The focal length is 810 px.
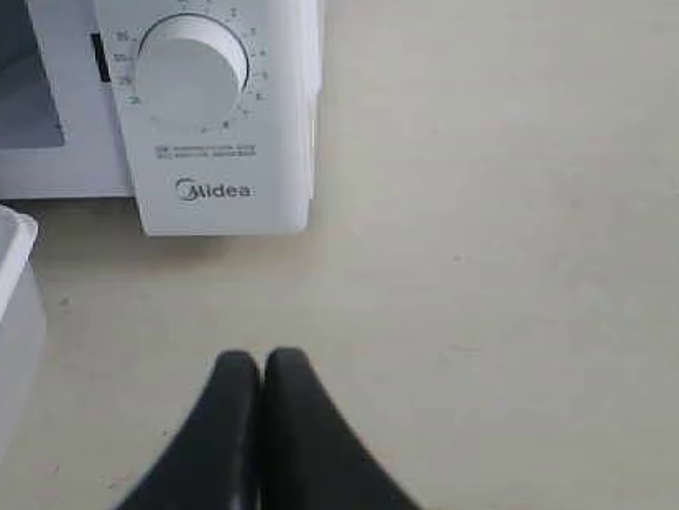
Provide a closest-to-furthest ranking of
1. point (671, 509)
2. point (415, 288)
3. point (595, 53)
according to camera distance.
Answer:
1. point (671, 509)
2. point (415, 288)
3. point (595, 53)

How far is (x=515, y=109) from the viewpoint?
48.6 cm

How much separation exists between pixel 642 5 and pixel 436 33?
14.2cm

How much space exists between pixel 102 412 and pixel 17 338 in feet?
0.206

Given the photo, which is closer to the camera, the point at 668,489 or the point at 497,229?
the point at 668,489

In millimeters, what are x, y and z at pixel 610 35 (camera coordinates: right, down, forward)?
(178, -145, 545)

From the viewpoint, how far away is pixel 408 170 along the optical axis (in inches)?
17.54

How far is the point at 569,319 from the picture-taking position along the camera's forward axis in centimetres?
35.7

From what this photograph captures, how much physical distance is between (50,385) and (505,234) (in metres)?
0.221

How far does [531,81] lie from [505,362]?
0.759ft

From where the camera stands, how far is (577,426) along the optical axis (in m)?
0.317

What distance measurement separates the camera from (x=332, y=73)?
534 millimetres

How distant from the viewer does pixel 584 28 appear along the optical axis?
0.556 meters

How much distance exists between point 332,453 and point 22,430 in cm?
27.5

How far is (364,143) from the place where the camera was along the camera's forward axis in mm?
469

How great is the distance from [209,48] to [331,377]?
0.465 feet

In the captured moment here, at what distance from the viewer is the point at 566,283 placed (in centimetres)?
37.4

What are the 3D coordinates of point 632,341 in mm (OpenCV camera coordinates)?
(118, 34, 346)

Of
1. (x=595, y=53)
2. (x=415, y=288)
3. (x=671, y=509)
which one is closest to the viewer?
(x=671, y=509)

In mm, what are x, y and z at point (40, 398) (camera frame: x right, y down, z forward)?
(-126, 61, 338)

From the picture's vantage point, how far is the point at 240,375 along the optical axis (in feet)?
0.347

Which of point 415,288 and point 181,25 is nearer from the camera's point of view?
point 181,25
